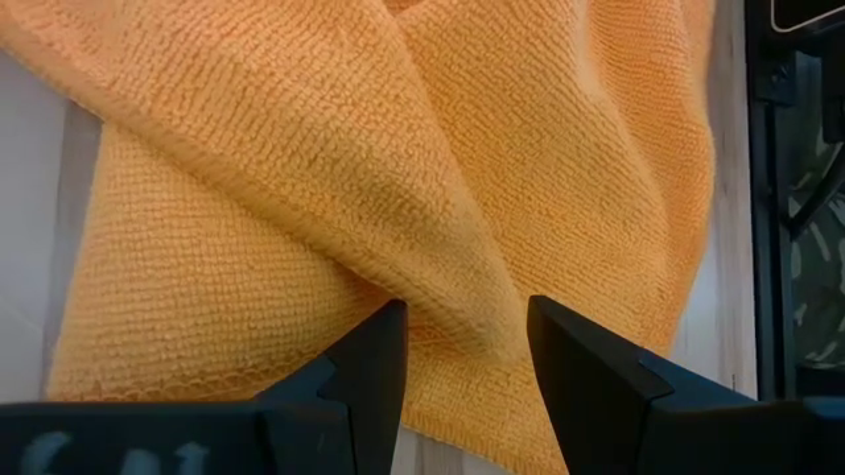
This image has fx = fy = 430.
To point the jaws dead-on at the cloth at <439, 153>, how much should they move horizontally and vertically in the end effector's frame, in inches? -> 0.3 in to the left / 1.6 in up.
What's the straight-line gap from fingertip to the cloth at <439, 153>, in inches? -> 1.6 in.
